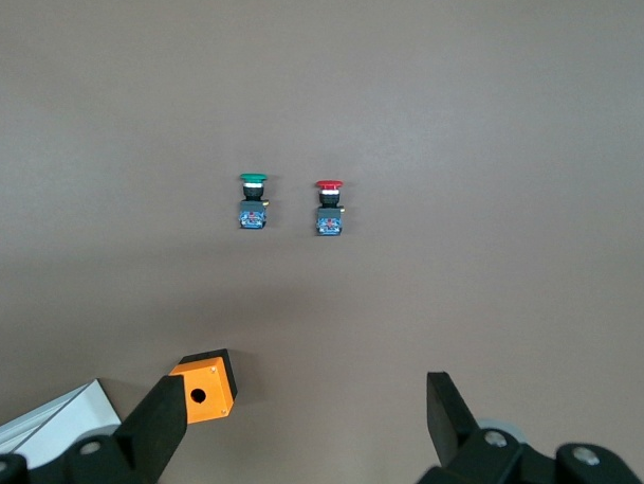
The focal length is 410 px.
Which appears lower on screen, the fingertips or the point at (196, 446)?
The point at (196, 446).
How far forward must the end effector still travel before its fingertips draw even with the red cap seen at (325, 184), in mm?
437 mm.
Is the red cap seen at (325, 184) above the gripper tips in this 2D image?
Yes.
